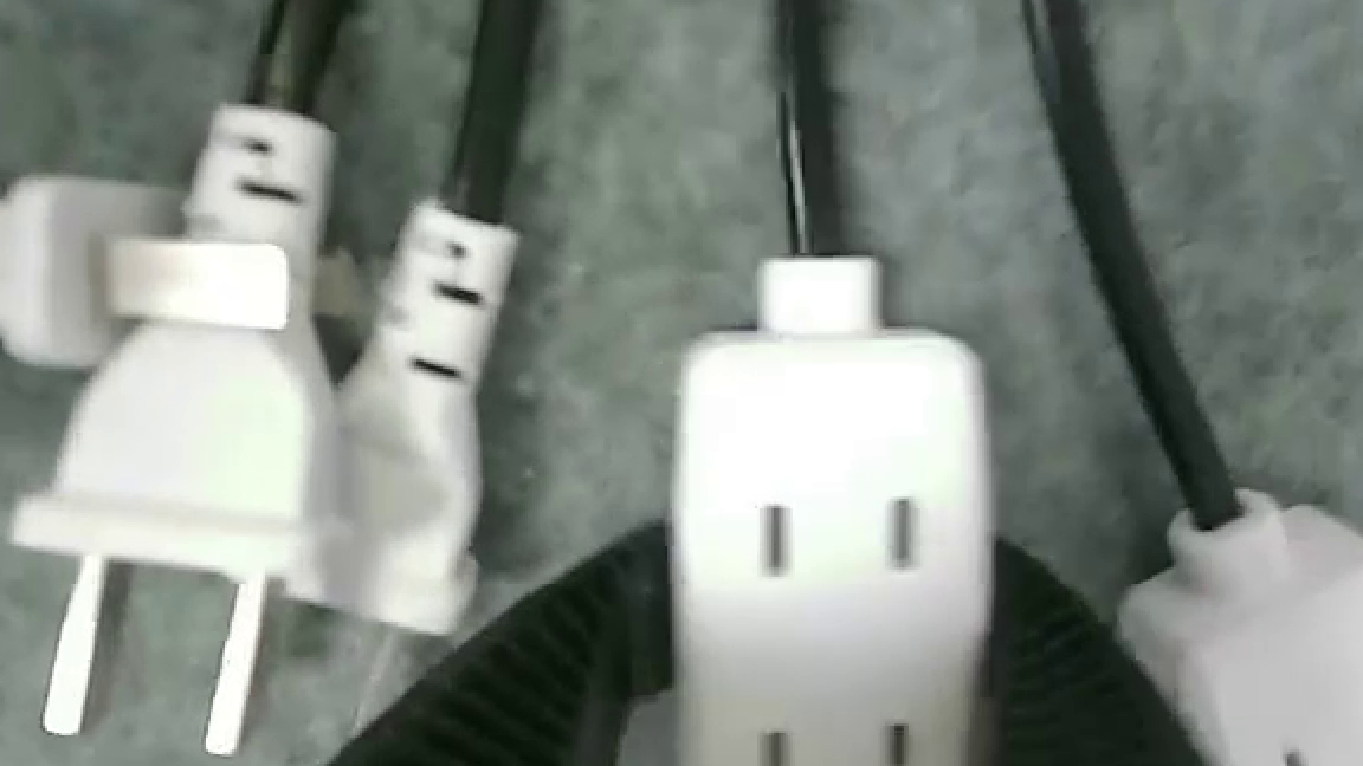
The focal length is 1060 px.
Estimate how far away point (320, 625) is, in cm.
11.3
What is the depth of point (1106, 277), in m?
0.109
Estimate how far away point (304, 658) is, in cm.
11.3
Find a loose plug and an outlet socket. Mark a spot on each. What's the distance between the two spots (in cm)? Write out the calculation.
Loose plug: pixel (178, 422), depth ≈ 8.4 cm
Outlet socket: pixel (829, 443), depth ≈ 10.2 cm
Difference across the image ≈ 5.2 cm
Depth difference = 10.2 - 8.4 = 1.8 cm
Distance = √(difference across the image² + depth difference²) = √(5.2² + 1.8²) = 5.5 cm
